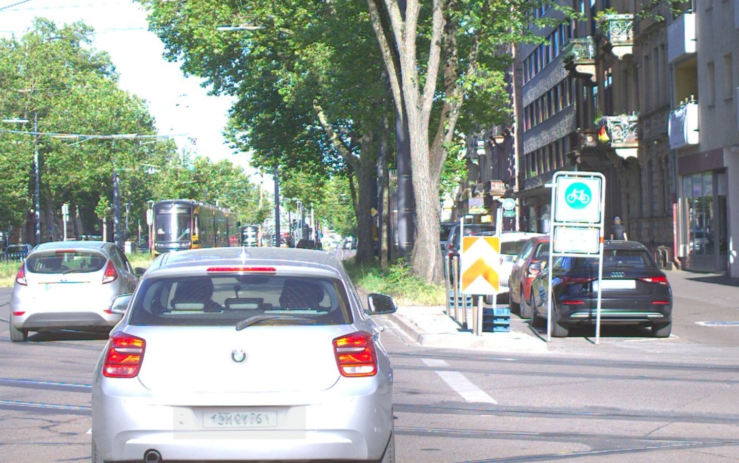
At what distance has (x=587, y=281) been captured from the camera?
2574cm

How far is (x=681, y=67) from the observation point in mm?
59729

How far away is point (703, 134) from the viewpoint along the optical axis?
177 ft

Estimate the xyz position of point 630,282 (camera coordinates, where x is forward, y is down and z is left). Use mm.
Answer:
(25500, 731, -3777)

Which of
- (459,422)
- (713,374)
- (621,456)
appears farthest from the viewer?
(713,374)

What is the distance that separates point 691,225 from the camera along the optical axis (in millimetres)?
57698

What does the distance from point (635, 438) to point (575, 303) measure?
12.8 metres

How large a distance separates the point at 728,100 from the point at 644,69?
15.0 m

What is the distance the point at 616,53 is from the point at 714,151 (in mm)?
20075

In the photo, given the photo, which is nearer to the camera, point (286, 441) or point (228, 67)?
point (286, 441)

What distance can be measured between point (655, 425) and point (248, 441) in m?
5.28

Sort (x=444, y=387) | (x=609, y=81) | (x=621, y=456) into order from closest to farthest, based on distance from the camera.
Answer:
(x=621, y=456)
(x=444, y=387)
(x=609, y=81)

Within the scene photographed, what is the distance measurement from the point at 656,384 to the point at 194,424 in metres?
8.96

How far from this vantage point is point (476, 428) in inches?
533

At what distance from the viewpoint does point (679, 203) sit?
61.1 metres

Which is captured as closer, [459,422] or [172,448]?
[172,448]

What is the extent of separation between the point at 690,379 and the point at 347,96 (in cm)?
4441

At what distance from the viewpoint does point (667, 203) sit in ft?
210

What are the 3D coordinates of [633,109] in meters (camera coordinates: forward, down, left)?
(70.33, -4.86, -10.56)

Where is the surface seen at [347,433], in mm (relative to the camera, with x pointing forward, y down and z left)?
(9297, 1064, 115)

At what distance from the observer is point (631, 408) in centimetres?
1484

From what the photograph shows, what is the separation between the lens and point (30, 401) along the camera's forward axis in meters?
15.8
